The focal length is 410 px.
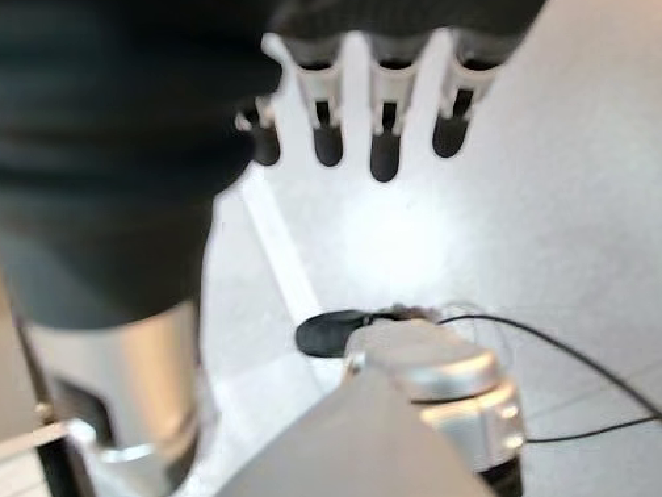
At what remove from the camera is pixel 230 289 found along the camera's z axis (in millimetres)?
649

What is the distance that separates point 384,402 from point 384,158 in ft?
0.38

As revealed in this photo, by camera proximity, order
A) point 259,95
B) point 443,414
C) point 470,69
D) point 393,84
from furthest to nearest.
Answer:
point 443,414 > point 393,84 > point 470,69 > point 259,95

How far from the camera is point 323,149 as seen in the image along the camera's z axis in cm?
18.6

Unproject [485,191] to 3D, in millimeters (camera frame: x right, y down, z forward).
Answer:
(232, -85, 628)

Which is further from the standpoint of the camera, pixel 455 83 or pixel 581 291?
pixel 581 291

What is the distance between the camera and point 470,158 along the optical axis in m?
0.64

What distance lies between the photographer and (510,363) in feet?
1.91

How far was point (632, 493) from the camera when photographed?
0.53 meters

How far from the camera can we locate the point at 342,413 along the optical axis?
0.18 meters

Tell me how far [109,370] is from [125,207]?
0.03 m

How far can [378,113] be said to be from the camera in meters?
0.18

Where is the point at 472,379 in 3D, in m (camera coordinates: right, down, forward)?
(0.090, 0.083, 0.261)

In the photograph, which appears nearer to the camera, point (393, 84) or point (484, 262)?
point (393, 84)

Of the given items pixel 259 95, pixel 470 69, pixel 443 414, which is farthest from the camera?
pixel 443 414

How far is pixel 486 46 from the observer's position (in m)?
0.10

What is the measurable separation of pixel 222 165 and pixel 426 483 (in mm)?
121

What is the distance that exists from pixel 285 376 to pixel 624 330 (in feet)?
1.56

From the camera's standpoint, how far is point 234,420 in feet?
2.00

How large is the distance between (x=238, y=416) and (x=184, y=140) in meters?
0.62

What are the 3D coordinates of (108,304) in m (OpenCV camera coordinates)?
(-0.038, 0.009, 0.070)

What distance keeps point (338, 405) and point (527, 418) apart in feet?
1.59
